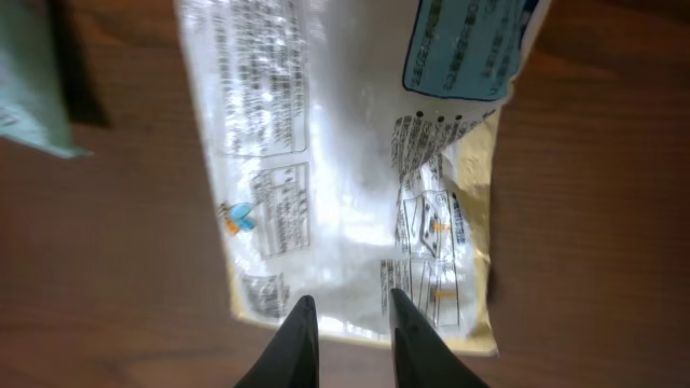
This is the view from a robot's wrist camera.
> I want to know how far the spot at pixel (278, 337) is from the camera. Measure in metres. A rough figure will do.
~0.07 metres
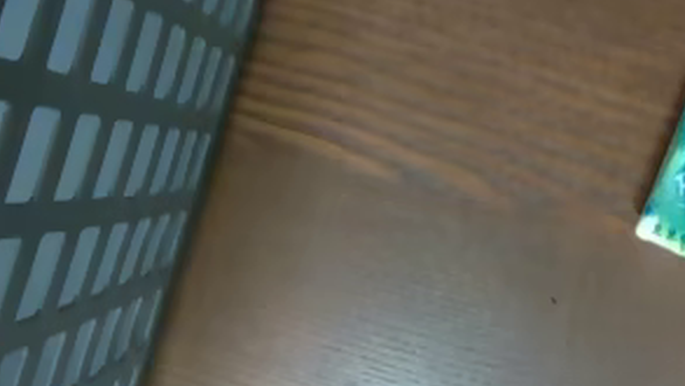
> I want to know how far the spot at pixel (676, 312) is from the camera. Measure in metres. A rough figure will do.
~0.35 metres
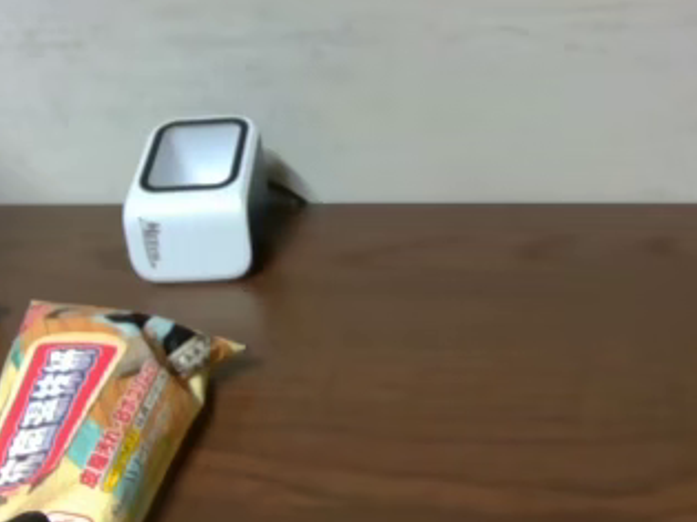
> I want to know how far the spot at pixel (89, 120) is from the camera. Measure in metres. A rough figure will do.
~0.66 metres
